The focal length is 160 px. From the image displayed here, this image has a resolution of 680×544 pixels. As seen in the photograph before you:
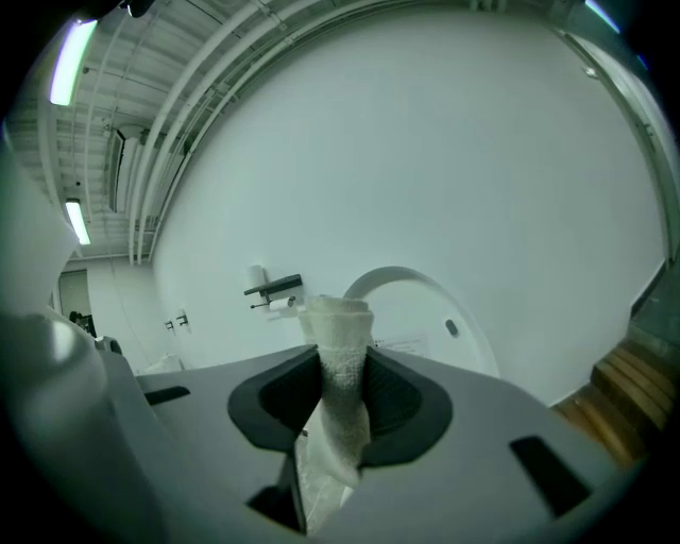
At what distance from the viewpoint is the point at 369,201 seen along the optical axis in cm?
52.3

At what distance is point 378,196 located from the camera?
508 mm

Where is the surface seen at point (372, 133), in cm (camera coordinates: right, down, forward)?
(11.3, -50.8, 48.8)

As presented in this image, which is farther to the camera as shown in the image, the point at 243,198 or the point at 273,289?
the point at 243,198

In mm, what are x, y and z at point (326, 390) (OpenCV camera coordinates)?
(-10, 83, 95)

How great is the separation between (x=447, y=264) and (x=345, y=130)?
630 millimetres

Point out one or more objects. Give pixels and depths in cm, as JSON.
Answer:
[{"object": "cloth", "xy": [338, 329], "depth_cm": 9.5}]

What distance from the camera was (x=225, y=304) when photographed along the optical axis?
0.921 meters

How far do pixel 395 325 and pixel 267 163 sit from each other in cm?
90.9

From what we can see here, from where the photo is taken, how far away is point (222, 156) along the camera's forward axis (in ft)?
2.804

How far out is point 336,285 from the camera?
59.8cm

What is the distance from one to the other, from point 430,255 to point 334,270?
337 mm

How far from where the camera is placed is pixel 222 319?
37.90 inches

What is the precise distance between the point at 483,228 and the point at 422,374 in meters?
0.548

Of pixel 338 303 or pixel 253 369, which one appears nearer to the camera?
pixel 253 369

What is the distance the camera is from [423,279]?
362mm

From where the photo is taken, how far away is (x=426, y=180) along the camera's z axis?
444 mm

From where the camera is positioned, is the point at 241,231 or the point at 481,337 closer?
the point at 481,337
